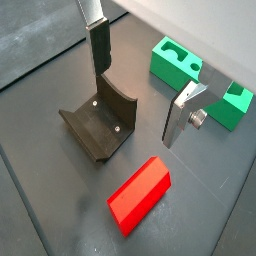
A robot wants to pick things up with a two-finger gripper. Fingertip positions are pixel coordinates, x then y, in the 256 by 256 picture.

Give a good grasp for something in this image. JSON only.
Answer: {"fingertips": [[126, 174], [153, 219]]}

